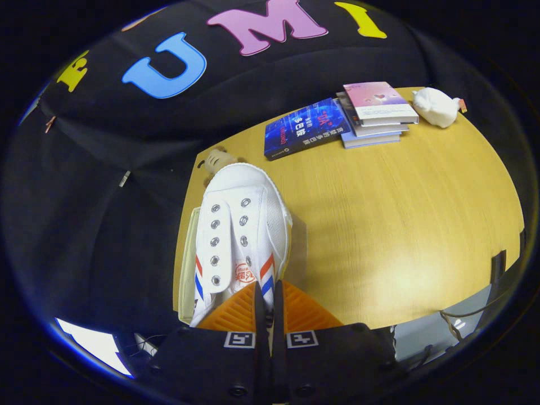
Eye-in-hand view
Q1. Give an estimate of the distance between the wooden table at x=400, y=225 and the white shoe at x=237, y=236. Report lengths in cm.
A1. 33.5 cm

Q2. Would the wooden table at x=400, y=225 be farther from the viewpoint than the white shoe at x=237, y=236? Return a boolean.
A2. True

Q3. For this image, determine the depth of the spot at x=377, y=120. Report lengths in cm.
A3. 34.8 cm

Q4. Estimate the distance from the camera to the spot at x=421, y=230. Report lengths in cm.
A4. 27.5 cm

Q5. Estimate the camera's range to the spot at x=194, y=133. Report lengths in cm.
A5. 77.8 cm

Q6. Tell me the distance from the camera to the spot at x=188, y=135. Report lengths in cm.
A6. 78.8 cm

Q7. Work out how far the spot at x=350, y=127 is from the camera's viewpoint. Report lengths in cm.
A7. 42.6 cm

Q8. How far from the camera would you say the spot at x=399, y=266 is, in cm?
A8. 26.8 cm

